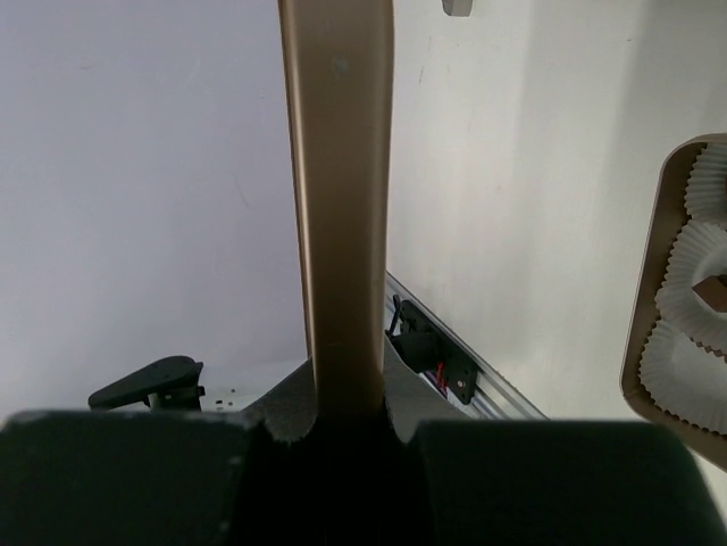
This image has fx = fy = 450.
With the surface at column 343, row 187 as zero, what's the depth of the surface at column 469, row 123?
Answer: 17.5 inches
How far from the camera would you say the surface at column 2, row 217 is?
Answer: 26.0 inches
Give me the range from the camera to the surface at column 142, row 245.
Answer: 29.6 inches
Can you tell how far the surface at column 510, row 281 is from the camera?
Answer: 19.3 inches
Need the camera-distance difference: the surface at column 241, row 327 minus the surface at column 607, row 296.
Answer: 20.5 inches
